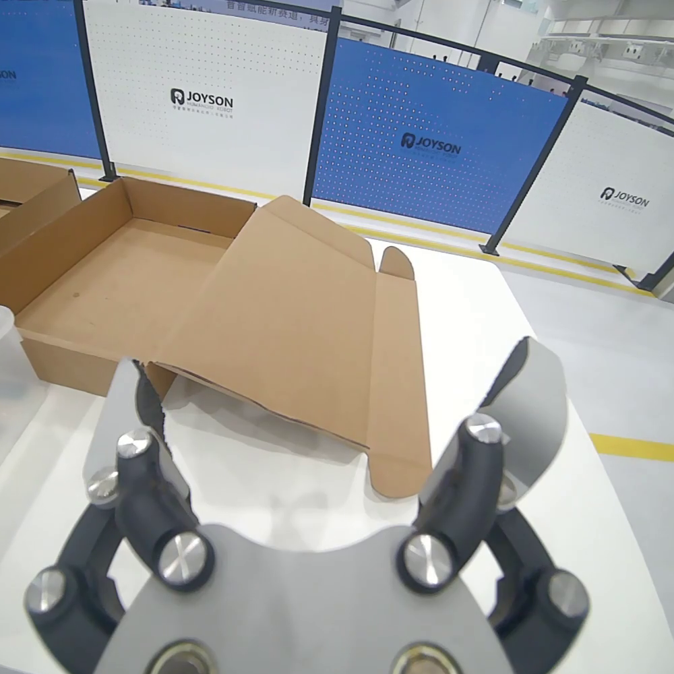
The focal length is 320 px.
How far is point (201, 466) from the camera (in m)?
0.272
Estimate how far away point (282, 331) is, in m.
0.335
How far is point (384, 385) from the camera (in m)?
0.356
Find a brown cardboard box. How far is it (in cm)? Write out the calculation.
Location: (272, 304)
Endpoints: (22, 239), (423, 376)
Apparent span = sqrt((423 - 22)^2 + (376 - 239)^2) = 424 px
Physical span: about 48.1 cm
Distance = focal length * physical span / apparent span = 320 * 48.1 / 424 = 36.3 cm
